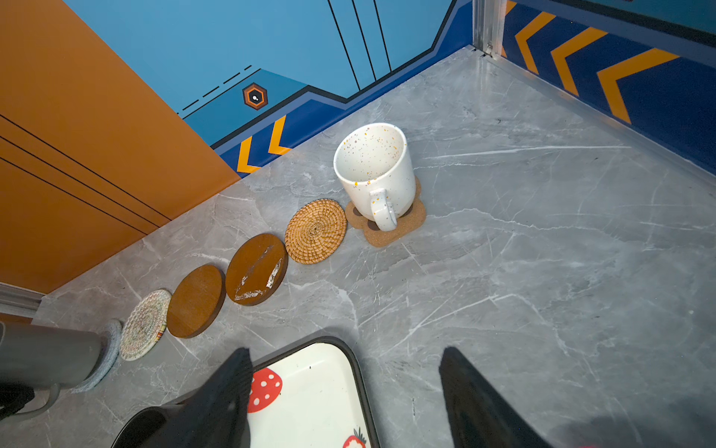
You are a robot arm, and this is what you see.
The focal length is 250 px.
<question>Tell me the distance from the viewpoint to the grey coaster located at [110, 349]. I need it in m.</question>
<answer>0.424</answer>
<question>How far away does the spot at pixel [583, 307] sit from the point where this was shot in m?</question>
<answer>0.234</answer>
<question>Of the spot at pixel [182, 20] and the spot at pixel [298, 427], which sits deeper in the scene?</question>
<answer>spot at pixel [182, 20]</answer>
